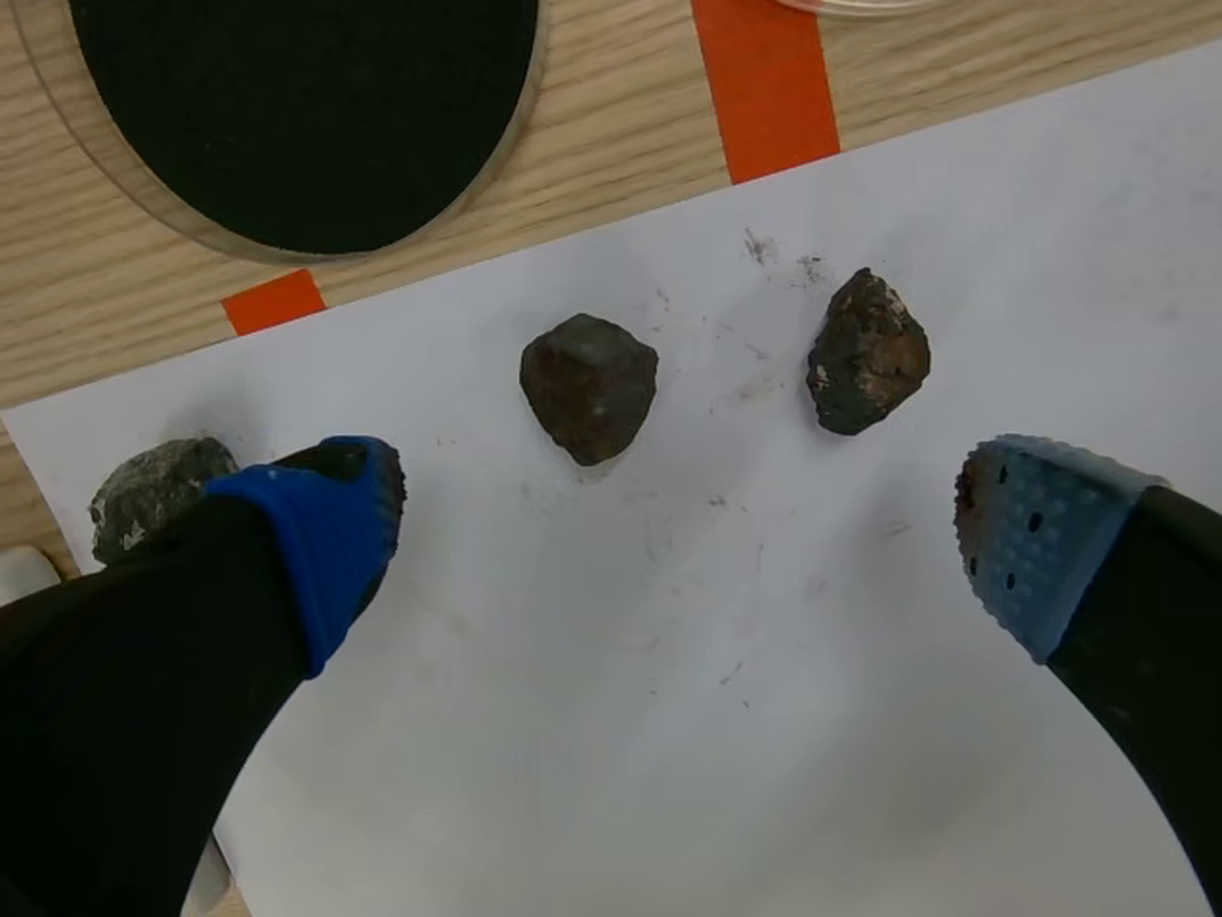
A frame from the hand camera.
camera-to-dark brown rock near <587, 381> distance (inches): 5.1
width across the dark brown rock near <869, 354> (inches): 0.9
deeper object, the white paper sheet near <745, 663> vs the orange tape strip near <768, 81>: white paper sheet
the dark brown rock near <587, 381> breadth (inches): 0.9
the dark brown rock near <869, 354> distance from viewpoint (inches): 4.8
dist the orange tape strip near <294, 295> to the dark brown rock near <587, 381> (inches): 2.5
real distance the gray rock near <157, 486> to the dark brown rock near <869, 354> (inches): 5.2
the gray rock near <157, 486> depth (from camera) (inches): 5.6
